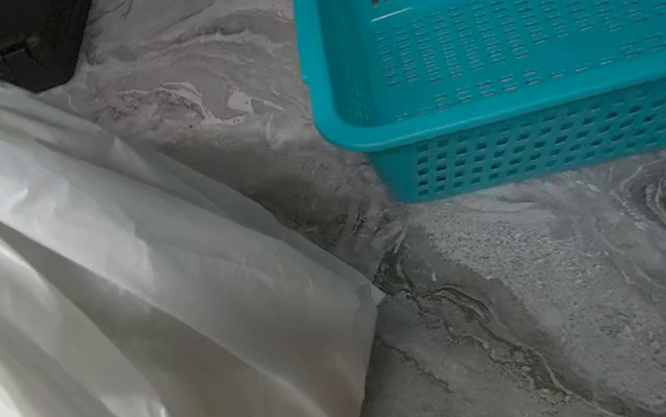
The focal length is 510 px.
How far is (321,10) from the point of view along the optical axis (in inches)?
14.37

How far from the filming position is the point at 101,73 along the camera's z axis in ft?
1.850

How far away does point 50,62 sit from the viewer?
55.1 centimetres

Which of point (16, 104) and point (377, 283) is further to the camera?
point (377, 283)

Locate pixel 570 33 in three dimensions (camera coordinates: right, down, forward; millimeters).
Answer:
(174, -122, 449)

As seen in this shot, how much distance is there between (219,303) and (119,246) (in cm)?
4.2

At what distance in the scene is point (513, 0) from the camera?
486mm

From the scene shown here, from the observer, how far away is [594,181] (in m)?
0.372

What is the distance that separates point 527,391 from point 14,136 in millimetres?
278

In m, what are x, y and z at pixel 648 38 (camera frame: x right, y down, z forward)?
(0.217, -0.109, 0.429)

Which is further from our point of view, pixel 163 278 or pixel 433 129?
pixel 433 129

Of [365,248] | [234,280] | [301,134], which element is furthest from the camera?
[301,134]

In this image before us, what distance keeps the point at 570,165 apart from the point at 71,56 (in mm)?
531

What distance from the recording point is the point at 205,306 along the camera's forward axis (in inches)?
6.47

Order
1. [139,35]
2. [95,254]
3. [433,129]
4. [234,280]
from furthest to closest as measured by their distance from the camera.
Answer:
[139,35]
[433,129]
[234,280]
[95,254]

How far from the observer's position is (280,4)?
55.6 centimetres

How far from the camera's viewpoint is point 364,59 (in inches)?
18.23

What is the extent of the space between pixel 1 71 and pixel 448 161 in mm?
515

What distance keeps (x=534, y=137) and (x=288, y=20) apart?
0.972 ft

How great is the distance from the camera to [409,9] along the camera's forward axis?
0.503 meters

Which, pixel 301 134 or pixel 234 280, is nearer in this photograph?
pixel 234 280

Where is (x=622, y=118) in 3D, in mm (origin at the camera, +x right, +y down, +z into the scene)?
(157, -44, 331)

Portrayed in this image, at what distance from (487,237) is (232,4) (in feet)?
1.246
